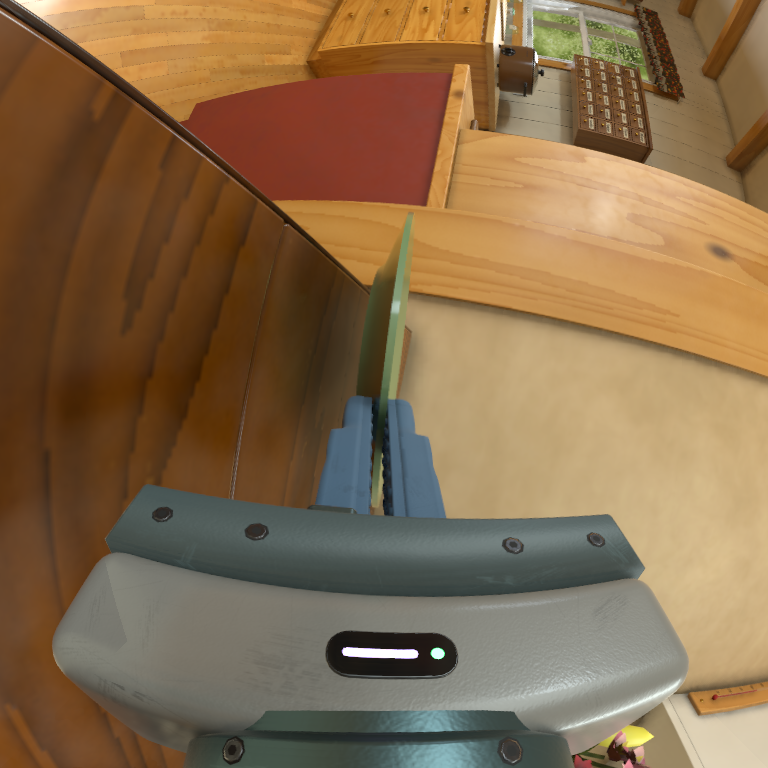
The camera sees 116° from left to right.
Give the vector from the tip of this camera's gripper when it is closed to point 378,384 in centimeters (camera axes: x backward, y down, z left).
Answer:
(1.2, -1.5, -0.1)

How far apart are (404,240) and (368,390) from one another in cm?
6.9

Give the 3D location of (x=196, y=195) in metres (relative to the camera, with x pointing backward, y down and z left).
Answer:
(-0.115, -0.068, 0.068)

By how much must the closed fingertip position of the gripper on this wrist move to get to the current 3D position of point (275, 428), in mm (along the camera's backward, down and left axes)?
(-49, 11, 60)

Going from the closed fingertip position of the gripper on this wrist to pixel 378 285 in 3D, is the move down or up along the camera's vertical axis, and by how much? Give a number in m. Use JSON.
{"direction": "up", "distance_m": 0.064}

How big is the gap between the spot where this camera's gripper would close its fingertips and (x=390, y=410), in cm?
1.6

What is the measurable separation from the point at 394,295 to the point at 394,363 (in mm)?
163

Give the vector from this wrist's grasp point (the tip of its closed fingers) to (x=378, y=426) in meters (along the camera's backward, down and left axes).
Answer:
(0.012, 0.002, -0.001)

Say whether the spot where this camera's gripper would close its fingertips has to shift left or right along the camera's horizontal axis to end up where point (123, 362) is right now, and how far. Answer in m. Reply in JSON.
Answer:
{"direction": "left", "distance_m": 0.081}

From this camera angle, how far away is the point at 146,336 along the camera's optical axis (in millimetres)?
111

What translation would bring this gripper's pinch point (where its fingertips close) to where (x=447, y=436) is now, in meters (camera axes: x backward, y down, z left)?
(-0.353, 0.058, -0.090)

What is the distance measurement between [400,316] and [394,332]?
6.22 inches

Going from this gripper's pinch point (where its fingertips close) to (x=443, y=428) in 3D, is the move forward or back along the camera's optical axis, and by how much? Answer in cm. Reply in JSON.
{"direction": "forward", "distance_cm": 35.5}

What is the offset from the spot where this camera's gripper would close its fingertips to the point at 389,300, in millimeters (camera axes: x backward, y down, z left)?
(11, -49, -5)

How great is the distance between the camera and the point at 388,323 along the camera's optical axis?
5.79 inches

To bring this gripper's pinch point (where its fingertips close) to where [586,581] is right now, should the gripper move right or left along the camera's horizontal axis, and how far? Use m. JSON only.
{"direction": "right", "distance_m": 0.042}

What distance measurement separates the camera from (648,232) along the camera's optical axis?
1.804 feet

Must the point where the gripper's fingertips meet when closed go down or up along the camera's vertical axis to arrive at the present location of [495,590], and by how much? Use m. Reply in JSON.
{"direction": "down", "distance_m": 0.022}

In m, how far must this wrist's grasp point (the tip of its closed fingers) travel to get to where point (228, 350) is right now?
0.072

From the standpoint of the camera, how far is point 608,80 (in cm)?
136.6
